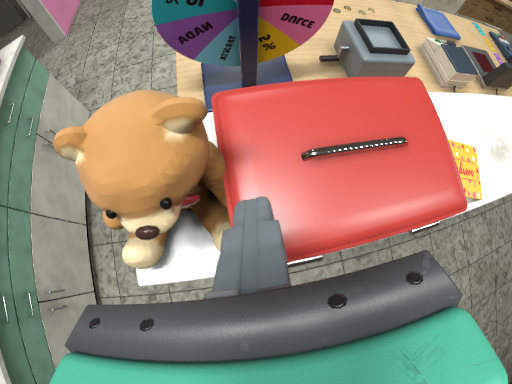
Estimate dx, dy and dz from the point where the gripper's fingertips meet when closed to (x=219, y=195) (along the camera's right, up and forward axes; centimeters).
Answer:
(-3.1, 0.9, 6.9)

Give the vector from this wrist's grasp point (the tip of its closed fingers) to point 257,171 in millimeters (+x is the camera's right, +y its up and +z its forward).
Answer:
(2, 29, 55)

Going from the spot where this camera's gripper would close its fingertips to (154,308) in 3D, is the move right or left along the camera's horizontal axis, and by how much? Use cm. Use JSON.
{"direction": "left", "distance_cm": 2.9}

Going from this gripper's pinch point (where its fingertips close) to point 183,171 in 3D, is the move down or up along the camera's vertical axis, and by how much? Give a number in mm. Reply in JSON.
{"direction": "up", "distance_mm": 25}

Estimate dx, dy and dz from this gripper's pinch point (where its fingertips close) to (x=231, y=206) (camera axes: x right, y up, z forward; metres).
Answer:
(-0.019, 0.001, 0.053)

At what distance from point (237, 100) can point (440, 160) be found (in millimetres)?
211

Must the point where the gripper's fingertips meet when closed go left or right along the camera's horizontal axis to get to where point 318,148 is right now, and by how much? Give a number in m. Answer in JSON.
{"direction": "right", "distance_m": 0.052}

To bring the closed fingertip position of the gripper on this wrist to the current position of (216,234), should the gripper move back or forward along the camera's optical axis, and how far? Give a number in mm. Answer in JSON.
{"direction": "forward", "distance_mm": 88}

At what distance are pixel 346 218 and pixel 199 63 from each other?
59.7cm

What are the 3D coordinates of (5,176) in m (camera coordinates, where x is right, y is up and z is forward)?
(-1.036, 0.064, 0.695)

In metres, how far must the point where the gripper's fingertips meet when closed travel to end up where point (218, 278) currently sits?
0.066

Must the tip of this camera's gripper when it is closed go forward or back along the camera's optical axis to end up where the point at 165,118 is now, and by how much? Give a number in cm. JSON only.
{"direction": "back", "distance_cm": 2.1}

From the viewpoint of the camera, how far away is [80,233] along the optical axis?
121.8 cm

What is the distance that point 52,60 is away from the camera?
1.707 m

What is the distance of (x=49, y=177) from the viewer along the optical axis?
1008mm

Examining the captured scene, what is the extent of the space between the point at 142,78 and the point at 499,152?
197.4cm

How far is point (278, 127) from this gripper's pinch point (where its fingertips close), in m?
0.096

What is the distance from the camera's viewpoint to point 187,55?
44.5cm

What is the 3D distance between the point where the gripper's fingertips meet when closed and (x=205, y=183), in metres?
0.076

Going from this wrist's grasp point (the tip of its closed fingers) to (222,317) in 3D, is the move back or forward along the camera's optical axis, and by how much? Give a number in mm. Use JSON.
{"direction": "back", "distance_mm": 94}
